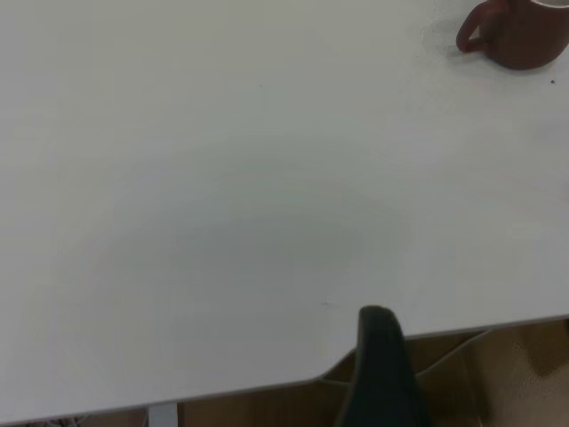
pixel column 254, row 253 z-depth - 49.1 centimetres
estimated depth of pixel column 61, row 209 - 50.9 centimetres
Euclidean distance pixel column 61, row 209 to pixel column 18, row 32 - 23.2 centimetres
